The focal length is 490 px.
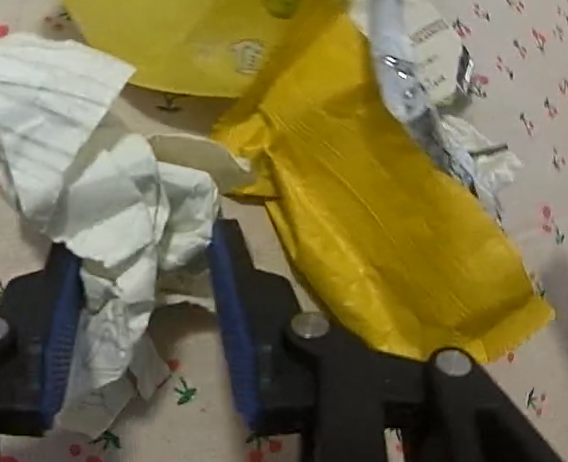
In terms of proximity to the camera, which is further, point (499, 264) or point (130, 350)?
point (499, 264)

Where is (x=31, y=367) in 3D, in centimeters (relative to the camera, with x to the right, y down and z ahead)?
(-3.9, 2.4, 7.1)

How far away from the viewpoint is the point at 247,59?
0.151 metres

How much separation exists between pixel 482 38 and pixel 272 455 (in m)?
0.224

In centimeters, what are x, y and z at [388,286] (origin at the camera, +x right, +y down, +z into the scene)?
(3.2, 1.7, 14.5)

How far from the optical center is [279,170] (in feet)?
0.506

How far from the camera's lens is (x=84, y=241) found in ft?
0.328

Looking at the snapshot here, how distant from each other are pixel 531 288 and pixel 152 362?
10.8 cm

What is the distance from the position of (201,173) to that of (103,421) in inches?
2.92

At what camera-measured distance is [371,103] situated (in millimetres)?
135

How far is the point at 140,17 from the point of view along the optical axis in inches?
5.38

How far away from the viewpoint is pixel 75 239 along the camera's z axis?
0.100m

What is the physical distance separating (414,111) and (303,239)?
5.0 centimetres

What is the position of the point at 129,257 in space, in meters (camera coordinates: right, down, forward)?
(-0.032, 0.006, 0.101)

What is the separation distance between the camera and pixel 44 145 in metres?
0.092

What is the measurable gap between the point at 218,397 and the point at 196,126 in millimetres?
92

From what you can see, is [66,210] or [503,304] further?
[503,304]

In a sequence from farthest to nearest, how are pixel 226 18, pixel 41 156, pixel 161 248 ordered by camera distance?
pixel 226 18
pixel 161 248
pixel 41 156

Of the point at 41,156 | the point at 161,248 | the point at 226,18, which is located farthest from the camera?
the point at 226,18

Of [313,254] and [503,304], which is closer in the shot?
[503,304]

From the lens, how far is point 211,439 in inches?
5.33

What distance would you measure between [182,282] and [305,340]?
0.169 feet

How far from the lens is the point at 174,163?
0.126 meters
